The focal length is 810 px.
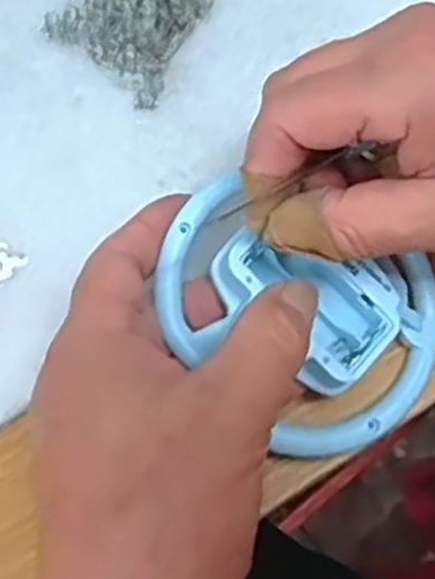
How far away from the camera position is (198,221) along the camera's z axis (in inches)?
11.62

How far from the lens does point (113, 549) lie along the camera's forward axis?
0.209m

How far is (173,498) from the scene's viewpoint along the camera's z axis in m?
0.213

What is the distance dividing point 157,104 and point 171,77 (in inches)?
0.54

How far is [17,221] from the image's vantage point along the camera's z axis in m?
0.317

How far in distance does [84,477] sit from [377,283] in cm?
12.4

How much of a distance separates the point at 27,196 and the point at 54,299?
46 mm

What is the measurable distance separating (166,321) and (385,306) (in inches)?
2.98

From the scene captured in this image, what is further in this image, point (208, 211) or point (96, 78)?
point (96, 78)

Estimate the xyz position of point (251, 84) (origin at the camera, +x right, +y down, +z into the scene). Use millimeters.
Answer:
(15, -88, 340)

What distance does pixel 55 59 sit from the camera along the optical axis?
1.123ft

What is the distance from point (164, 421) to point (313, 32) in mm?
202

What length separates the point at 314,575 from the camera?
17.39 inches

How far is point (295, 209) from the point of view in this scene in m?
0.257

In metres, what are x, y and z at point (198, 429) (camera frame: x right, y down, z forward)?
(-0.005, 0.036, 0.224)

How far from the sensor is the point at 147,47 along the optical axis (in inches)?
13.40

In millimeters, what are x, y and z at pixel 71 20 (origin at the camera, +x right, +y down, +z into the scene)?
(-65, -120, 346)

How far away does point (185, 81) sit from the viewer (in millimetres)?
338

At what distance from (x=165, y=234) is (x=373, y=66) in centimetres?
10.0
